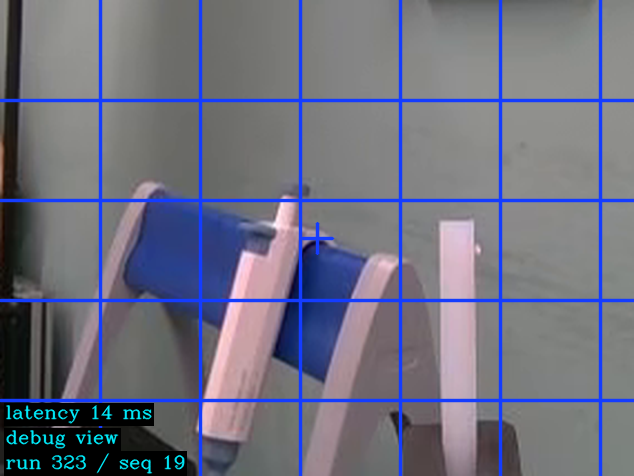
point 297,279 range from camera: 20 inches
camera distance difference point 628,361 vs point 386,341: 12 inches
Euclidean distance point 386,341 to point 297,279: 3 inches
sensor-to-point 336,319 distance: 19 inches
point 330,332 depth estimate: 19 inches
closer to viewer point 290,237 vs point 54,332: point 290,237
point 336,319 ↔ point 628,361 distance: 16 inches
